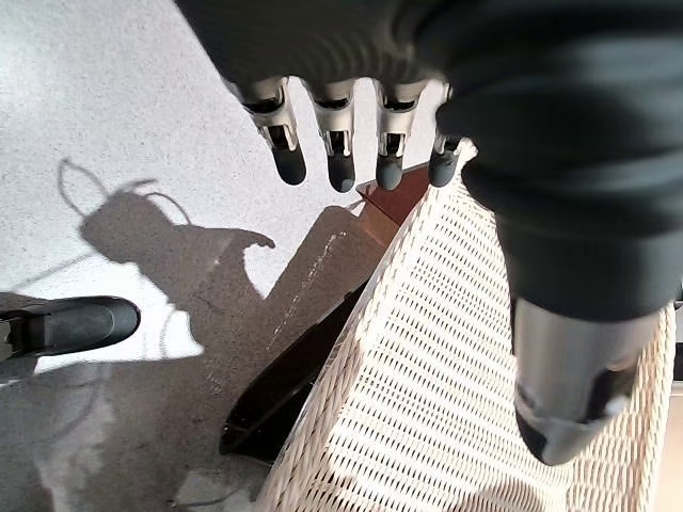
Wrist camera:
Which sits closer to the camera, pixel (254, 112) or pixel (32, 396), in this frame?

Pixel (254, 112).

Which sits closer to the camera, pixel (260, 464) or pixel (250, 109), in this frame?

Pixel (250, 109).

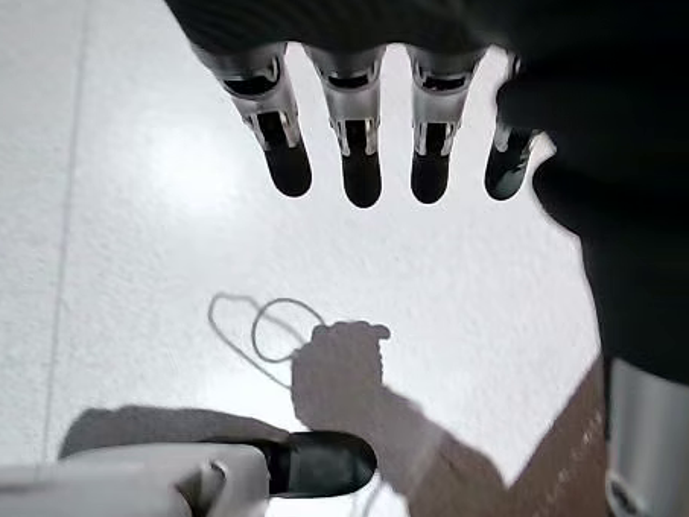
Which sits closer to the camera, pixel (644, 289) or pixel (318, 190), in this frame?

Pixel (644, 289).

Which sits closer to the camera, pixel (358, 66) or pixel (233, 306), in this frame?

Pixel (358, 66).

